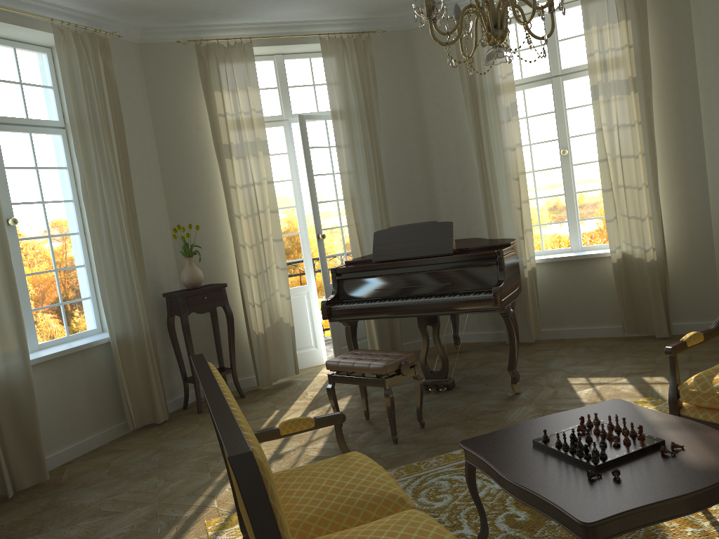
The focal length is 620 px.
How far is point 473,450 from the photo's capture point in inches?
105

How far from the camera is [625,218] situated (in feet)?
19.5

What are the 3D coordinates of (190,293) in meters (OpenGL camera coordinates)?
(-1.53, -0.21, -5.64)

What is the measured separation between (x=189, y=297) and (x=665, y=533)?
13.8 ft

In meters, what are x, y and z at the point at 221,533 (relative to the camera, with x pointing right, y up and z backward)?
(-0.73, -1.40, -3.29)

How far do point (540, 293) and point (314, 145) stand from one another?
2.84 metres

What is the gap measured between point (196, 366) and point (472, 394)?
320 centimetres

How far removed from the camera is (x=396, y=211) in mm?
6811

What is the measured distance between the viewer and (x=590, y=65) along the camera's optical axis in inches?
231

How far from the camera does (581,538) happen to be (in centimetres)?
201

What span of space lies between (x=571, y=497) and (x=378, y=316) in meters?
2.94

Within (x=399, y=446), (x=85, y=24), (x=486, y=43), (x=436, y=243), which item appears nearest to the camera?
(x=486, y=43)

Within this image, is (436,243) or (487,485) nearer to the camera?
(487,485)

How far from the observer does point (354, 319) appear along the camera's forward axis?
5092 mm

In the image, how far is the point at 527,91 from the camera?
21.7 ft

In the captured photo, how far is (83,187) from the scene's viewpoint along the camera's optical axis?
5.03 metres

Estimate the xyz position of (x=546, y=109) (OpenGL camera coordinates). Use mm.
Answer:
(1970, 1689, -6556)

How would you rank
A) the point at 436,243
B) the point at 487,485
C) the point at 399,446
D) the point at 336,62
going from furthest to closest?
1. the point at 336,62
2. the point at 436,243
3. the point at 399,446
4. the point at 487,485

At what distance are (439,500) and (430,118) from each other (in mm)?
4541

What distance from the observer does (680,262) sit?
5914mm

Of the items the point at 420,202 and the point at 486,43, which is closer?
the point at 486,43

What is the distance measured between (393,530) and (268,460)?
251 cm

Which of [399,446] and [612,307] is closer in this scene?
[399,446]
